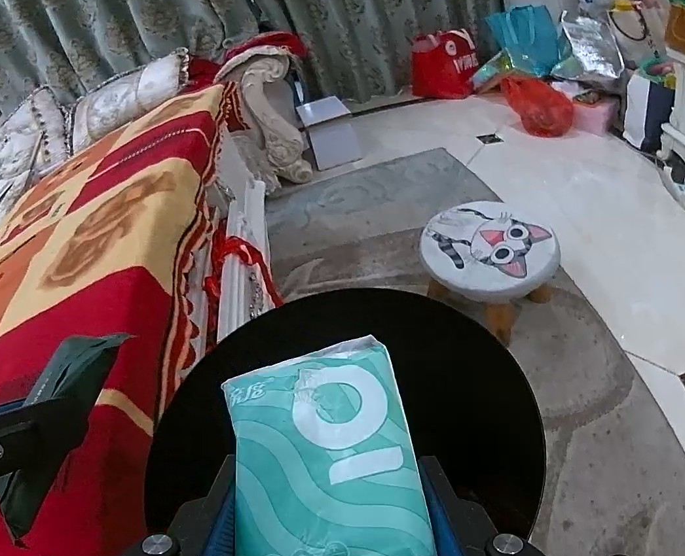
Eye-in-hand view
Say which is nearer to the lens: pixel (357, 540) or pixel (236, 282). Answer: Pixel (357, 540).
Depth-wise, how much farther is pixel (314, 55) than pixel (539, 208)? In cm, please. Write numbers in words. Answer: Eighty centimetres.
Could you work out the distance between pixel (357, 540) and pixel (314, 55)? In cm, please. Write numbers in words. Answer: Two hundred fifteen centimetres.
Now determine: pixel (315, 517) or pixel (115, 402), which is farther from the camera? Answer: Pixel (115, 402).
